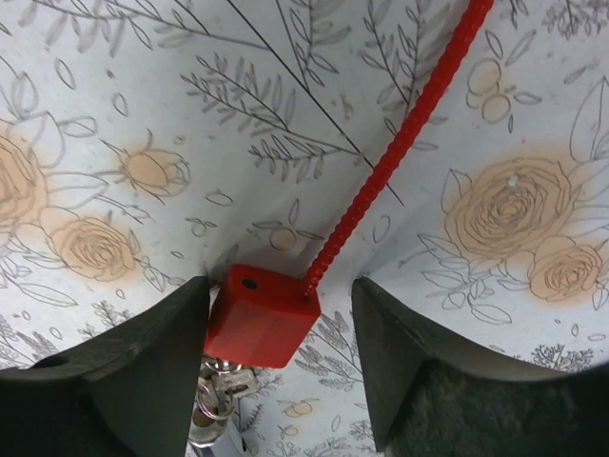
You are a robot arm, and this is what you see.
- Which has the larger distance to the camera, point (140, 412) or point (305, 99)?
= point (305, 99)
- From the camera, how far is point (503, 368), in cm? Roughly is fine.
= 7
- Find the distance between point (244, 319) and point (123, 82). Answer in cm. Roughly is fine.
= 8
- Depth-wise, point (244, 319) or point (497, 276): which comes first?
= point (244, 319)
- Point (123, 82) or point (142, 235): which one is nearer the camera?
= point (123, 82)
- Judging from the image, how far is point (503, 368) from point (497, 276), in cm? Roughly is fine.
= 10
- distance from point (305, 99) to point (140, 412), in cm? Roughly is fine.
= 9
